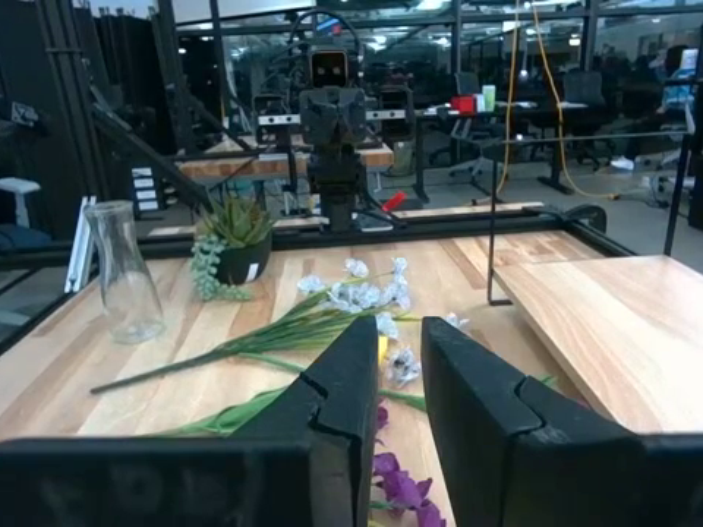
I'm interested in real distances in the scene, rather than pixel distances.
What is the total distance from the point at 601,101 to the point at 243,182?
3962 mm

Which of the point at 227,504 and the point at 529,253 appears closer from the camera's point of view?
the point at 227,504

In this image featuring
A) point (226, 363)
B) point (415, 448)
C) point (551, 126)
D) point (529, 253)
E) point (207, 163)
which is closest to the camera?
point (415, 448)

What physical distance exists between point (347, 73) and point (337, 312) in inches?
11.27

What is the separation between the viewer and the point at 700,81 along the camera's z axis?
324.0 centimetres

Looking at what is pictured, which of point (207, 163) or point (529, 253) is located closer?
point (529, 253)

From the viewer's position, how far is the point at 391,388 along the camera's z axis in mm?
398

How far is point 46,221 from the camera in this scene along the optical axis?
2.503 metres

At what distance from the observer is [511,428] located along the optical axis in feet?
0.192

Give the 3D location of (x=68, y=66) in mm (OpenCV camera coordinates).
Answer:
(-389, -271, 653)

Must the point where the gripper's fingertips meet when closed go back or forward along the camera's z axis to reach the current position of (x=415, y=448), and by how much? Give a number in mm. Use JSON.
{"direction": "forward", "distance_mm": 227}

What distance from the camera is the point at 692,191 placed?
123.77 inches

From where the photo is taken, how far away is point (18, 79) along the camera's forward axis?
323.6 centimetres

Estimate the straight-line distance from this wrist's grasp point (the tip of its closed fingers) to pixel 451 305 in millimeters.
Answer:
443

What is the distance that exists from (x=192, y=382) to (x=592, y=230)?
0.599 meters

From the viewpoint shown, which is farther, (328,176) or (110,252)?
(328,176)

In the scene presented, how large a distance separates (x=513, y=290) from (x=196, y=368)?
31.5 cm

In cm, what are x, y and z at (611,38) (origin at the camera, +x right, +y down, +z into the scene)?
(252.3, -218.0, 447.4)

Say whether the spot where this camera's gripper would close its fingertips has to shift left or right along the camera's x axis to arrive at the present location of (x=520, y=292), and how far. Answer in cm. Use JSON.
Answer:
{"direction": "right", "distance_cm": 15.2}

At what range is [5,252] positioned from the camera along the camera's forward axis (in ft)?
2.543

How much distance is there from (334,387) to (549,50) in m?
5.318

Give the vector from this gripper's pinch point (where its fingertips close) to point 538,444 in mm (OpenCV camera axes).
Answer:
(8, 3, -56)

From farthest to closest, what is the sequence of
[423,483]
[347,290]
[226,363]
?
[347,290] → [226,363] → [423,483]

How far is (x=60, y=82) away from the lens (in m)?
0.660

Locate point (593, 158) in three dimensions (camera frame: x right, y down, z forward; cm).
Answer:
(237.5, -102.6, 455.4)

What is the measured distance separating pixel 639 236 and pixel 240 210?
3.139 meters

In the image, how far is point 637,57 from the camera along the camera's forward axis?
4.482 meters
